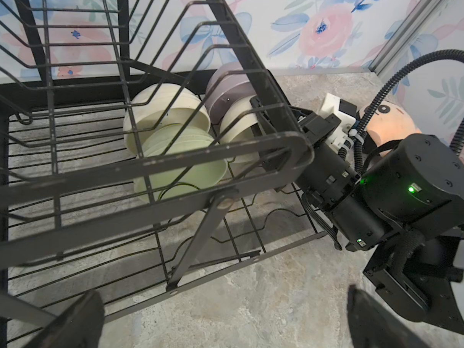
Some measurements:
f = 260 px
Q: How far away is the dish rack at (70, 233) from the hand's fingertips?
A. 2.4cm
B. 9.7cm
C. 3.8cm
D. 6.1cm
A: D
